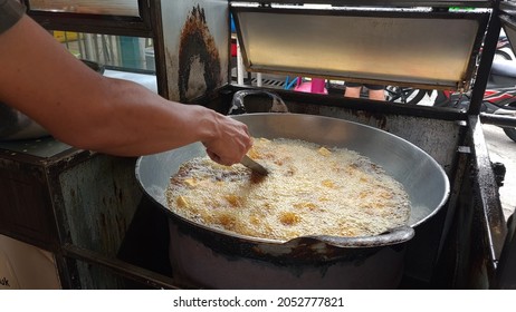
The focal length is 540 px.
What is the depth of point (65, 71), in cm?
85.4
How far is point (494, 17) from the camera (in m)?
1.322
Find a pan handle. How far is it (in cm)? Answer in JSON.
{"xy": [360, 241], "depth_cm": 91.8}
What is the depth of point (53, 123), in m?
0.877
